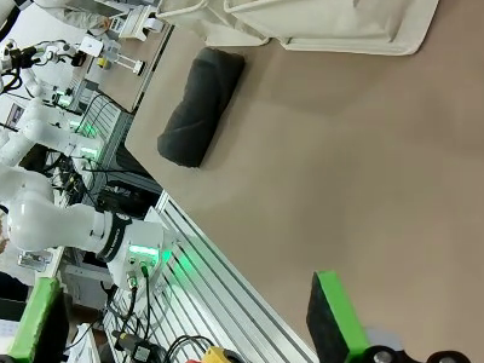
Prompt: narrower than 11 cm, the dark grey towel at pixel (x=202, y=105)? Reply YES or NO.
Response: YES.

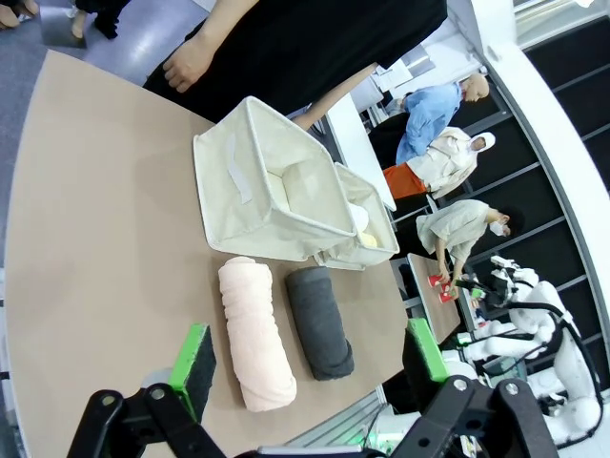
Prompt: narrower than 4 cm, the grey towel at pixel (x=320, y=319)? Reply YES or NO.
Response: NO.

